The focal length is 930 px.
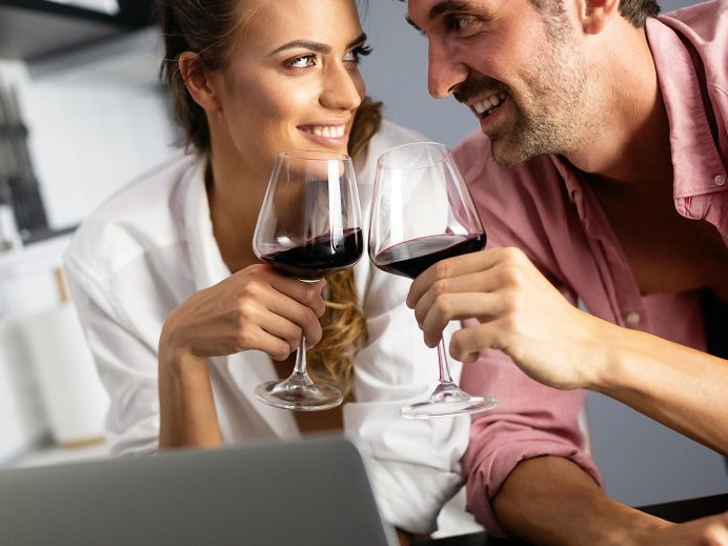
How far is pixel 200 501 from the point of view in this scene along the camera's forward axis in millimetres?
706

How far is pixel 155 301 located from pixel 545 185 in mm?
689

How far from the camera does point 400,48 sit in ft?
7.40

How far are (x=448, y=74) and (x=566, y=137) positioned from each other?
0.19 metres

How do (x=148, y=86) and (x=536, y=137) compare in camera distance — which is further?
(x=148, y=86)

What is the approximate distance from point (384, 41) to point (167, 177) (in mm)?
778

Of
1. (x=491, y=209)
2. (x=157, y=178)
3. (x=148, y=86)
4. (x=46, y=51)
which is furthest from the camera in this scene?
(x=148, y=86)

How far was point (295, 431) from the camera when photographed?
1575 mm

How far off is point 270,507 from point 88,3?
7.59 ft

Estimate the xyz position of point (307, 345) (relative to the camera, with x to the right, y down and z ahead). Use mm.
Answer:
(-73, 94, 1210)

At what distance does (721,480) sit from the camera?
229 cm

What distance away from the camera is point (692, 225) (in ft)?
4.77

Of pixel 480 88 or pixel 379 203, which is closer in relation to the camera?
pixel 379 203

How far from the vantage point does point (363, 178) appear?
149 centimetres

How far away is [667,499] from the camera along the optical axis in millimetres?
2318

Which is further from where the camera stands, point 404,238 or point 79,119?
point 79,119

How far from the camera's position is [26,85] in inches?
102

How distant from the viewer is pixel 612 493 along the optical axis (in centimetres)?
235

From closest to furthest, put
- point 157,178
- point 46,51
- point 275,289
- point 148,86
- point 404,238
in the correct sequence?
point 404,238, point 275,289, point 157,178, point 46,51, point 148,86

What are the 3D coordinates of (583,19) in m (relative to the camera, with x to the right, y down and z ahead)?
(0.31, -0.36, 1.33)

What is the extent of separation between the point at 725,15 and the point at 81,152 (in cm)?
202

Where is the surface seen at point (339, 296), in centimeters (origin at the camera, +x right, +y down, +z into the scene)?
(-4, 4, 156)

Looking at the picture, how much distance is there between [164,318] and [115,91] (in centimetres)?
160
